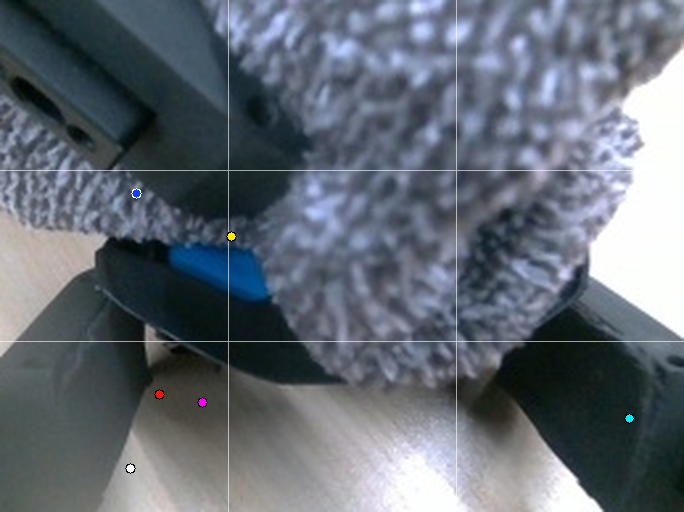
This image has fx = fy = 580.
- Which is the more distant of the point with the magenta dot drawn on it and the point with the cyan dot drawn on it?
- the point with the magenta dot drawn on it
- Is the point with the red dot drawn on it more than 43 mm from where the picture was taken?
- yes
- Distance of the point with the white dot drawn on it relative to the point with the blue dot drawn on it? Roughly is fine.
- 55 mm
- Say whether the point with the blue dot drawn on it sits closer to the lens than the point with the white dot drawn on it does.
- yes
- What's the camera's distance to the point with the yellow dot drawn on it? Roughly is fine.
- 64 mm
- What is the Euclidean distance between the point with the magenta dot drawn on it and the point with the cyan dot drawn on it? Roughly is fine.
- 67 mm
